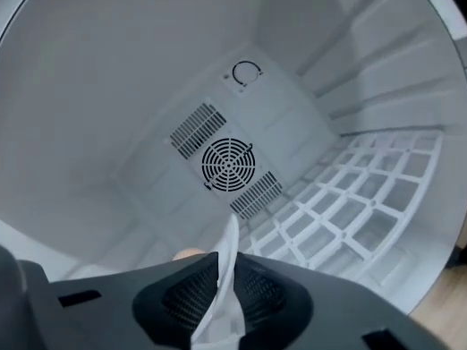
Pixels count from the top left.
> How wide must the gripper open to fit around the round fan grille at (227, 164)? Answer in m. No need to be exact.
0.08m or so.
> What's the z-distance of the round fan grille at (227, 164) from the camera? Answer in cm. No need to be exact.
Estimated at 20cm.
